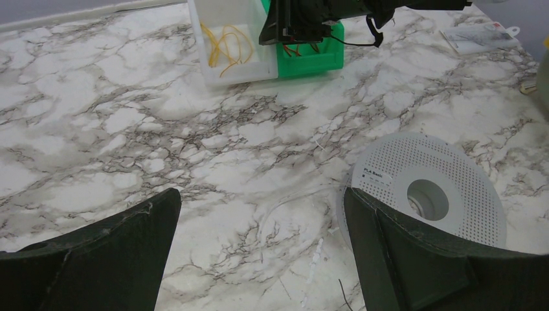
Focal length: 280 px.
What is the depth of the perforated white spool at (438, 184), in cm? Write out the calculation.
Physical size ≈ 18.9 cm
Opposite edges: (366, 149), (504, 216)
Apparent size = √((504 - 366)² + (216 - 149)²) = 153 px
Depth = focal length · physical size / apparent size = 280 · 18.9 / 153 = 34.6 cm
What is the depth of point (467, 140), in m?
0.485
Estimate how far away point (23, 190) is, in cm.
36.3
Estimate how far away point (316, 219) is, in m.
0.389
